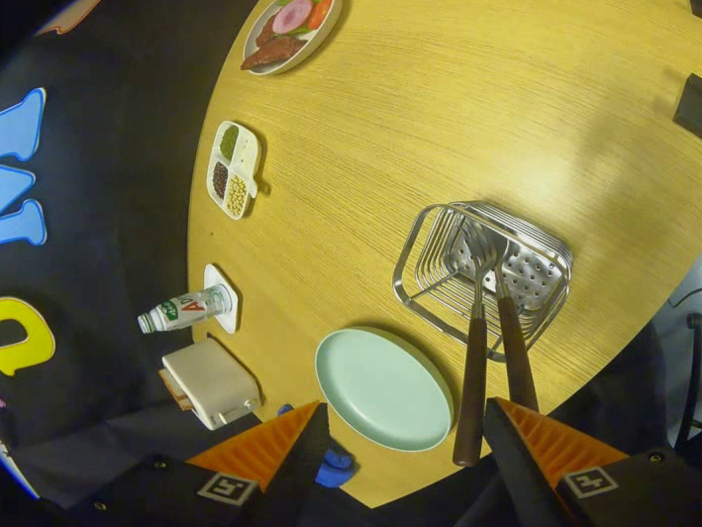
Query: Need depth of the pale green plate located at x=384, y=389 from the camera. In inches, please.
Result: It's 14.6 inches away.
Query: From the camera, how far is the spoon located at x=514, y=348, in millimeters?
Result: The depth is 153 millimeters.
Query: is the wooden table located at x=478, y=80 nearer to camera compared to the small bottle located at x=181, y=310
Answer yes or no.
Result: Yes.
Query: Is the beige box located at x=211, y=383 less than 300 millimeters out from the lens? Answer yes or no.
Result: No.
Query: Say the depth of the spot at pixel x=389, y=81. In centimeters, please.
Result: Around 29.4 centimeters.
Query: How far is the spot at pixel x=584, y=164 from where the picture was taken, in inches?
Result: Estimated at 7.4 inches.
